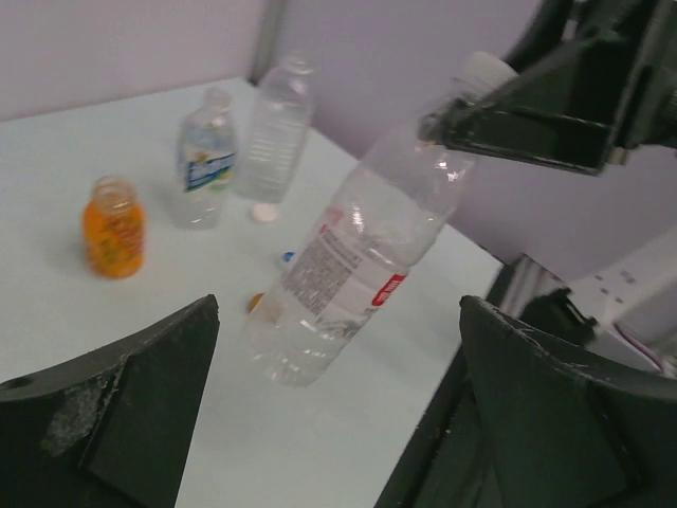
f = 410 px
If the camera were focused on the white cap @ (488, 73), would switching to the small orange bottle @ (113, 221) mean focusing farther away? yes
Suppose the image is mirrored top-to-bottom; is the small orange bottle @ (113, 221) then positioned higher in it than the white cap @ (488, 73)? yes
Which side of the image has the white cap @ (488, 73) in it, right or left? right
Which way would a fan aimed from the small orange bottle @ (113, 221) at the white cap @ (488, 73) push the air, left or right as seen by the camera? right
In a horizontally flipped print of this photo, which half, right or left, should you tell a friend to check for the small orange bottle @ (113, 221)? right
